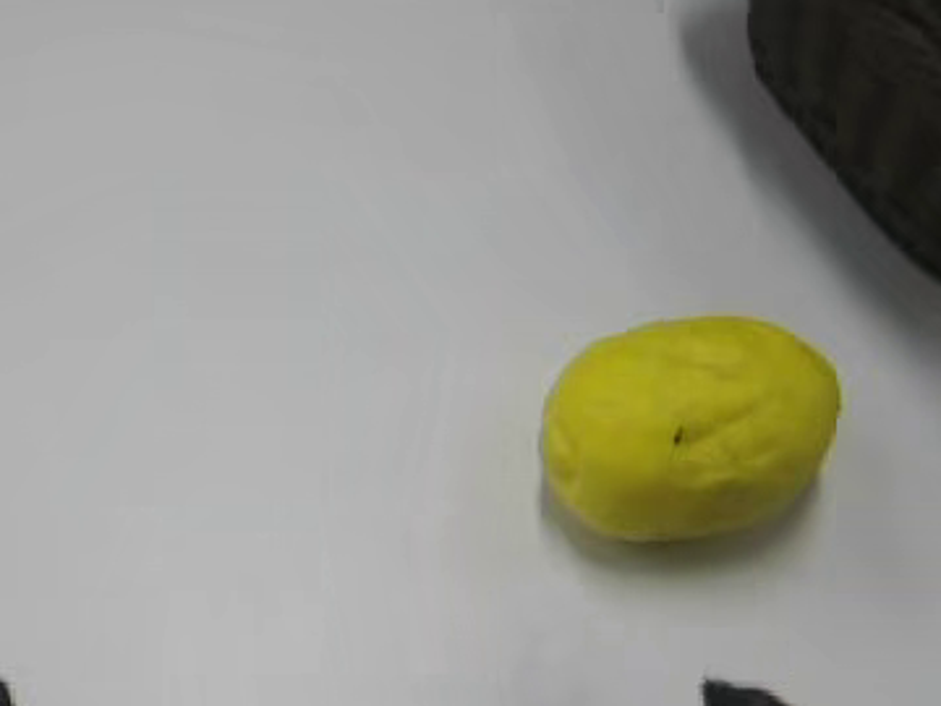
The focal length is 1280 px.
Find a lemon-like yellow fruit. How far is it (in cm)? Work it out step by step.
Location: (688, 427)
Opposite edges: (543, 447), (839, 410)
Apparent size = sqrt((839 - 543)**2 + (447 - 410)**2) = 298 px
Actual size ~ 7.9 cm
Distance = focal length * actual size / apparent size = 1280 * 7.9 / 298 = 33.9 cm
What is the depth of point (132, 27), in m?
0.503
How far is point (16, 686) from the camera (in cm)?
36.6
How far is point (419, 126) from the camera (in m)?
0.469
